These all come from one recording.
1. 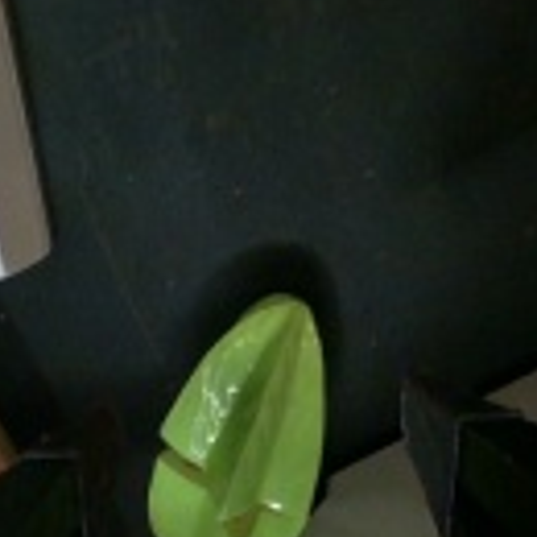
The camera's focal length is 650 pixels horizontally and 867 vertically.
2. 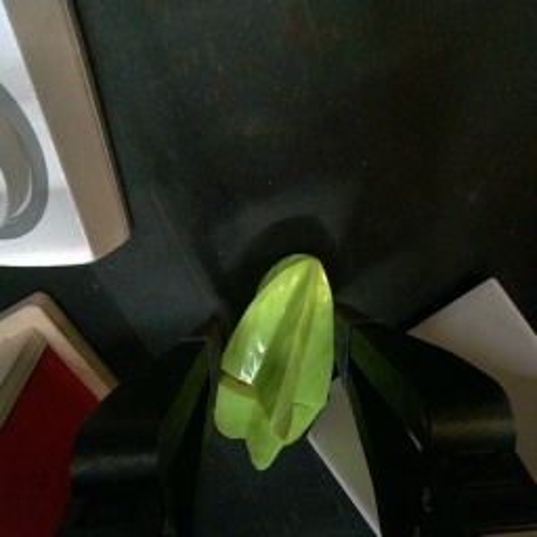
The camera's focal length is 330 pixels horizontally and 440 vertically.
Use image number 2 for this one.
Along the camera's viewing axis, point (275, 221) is 5.4 inches out.
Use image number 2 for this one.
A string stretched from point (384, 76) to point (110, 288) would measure 5.2 inches.
